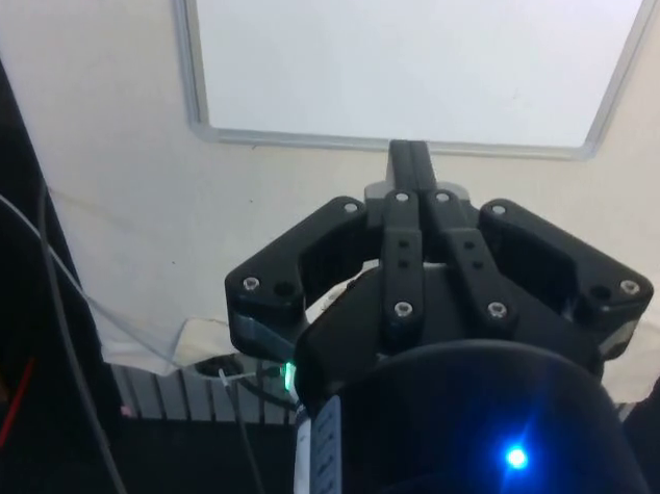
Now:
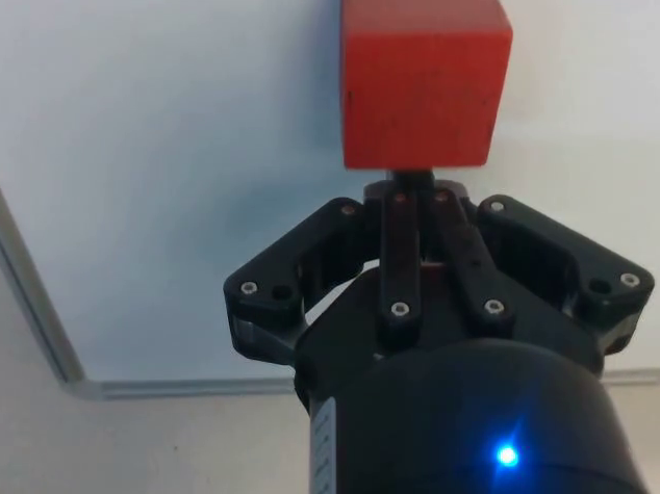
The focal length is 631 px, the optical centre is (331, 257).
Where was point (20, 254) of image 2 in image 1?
[192, 12]
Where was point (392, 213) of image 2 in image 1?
moved
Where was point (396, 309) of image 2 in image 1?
moved
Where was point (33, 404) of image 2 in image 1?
[168, 145]
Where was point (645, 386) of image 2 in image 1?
[570, 161]
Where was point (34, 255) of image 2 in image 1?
[200, 13]
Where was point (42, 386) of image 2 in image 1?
[177, 128]
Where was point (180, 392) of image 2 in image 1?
[266, 140]
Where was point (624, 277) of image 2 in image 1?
moved
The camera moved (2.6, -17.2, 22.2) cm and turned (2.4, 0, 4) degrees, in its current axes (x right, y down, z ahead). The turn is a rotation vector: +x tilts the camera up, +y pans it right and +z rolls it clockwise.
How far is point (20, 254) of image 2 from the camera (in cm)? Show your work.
Match in image 1: (192, 12)
Lens distortion: small
Without the rotation = (192, 12) rotated by (-2.4, 0, -4) degrees = (178, 52)
Shift in y = 52 − 254 = -202 px
Pixels from centre = 52 − 257 = -205 px
Depth = (focal length × move down − pixels from centre × move ahead) / shift = (631 × (-17.2) − (-205) × 22.2) / (-202) = (-10853.2 − (-4551)) / (-202) = -6302.2 / (-202) = 31.2 cm
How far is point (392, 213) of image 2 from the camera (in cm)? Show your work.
Match in image 1: it moved, so can't triangulate
Depth ≈ 17.8 cm
